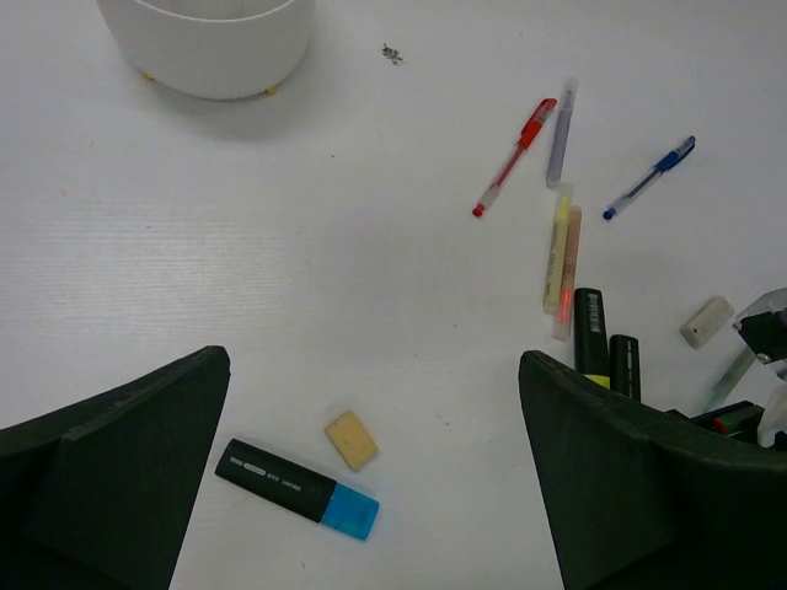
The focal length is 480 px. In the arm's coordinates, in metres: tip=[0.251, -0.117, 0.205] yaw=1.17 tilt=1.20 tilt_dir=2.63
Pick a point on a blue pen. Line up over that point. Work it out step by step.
Blue pen: pixel (673, 159)
Where the gripper would land: (303, 408)
Offset right in the picture ≈ 0.336 m
Offset up in the picture ≈ 0.241 m
Picture right, in the arm's axes = (cos(yaw), sin(yaw)) = (cos(1.17), sin(1.17)) = (0.390, 0.921)
Picture up, in the arm's axes = (-sin(yaw), cos(yaw)) = (-0.921, 0.390)
Move = offset right × picture right + offset up × picture up = 0.336 × (0.390, 0.921) + 0.241 × (-0.921, 0.390) = (-0.091, 0.403) m
Target = tip + move = (0.251, -0.117) + (-0.091, 0.403) = (0.160, 0.286) m
Distance to move = √((-0.091)² + 0.403²) = 0.413 m
Lined up already (within 0.02 m)? 0.413 ≥ 0.02, so no
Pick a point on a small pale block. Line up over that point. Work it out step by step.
Small pale block: pixel (348, 435)
Where the gripper would land: (303, 408)
Offset right in the picture ≈ 0.030 m
Offset up in the picture ≈ -0.018 m
Picture right, in the arm's axes = (cos(yaw), sin(yaw)) = (cos(1.17), sin(1.17)) = (0.390, 0.921)
Picture up, in the arm's axes = (-sin(yaw), cos(yaw)) = (-0.921, 0.390)
Move = offset right × picture right + offset up × picture up = 0.030 × (0.390, 0.921) + (-0.018) × (-0.921, 0.390) = (0.028, 0.021) m
Target = tip + move = (0.251, -0.117) + (0.028, 0.021) = (0.279, -0.096) m
Distance to move = √(0.028² + 0.021²) = 0.035 m
Lined up already (within 0.02 m)? 0.035 ≥ 0.02, so no
